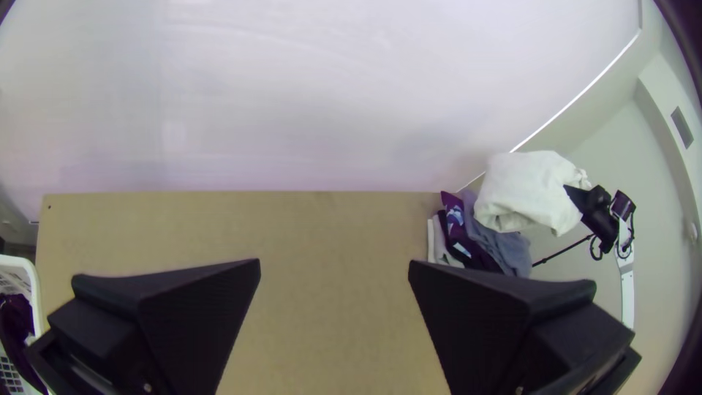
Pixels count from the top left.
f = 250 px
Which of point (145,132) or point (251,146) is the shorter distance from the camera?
point (145,132)
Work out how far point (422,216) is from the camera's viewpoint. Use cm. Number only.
65.4
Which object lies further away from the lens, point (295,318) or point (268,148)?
point (268,148)
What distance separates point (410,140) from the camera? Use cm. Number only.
67.1
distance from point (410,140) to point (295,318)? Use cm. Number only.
54.3
